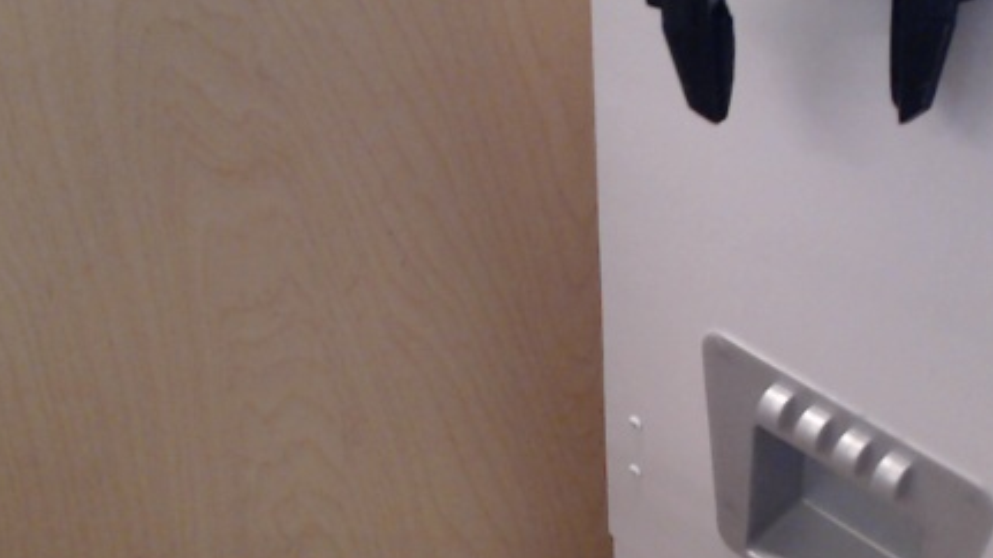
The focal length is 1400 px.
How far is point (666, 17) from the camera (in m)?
0.383
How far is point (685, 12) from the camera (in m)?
0.381
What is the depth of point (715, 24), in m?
0.389
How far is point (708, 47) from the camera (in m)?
0.388
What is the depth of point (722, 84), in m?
0.410
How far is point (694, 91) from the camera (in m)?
0.401
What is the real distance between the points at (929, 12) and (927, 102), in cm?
3.0
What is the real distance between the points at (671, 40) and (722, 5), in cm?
2.5
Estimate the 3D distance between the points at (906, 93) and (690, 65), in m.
0.061
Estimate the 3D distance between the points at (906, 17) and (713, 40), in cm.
5.2
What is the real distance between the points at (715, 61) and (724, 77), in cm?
2.3
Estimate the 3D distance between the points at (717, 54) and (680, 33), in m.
0.016
